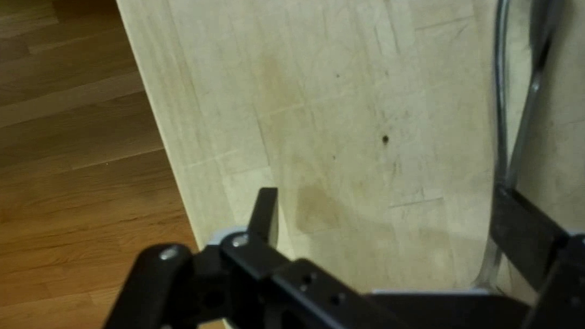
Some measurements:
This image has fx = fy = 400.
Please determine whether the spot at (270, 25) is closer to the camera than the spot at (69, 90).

Yep

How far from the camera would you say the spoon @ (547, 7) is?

14.3 centimeters from the camera.

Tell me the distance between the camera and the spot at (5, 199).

I'd estimate 124.2 centimeters.

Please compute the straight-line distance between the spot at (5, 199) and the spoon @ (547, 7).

My estimate is 147.2 centimeters.

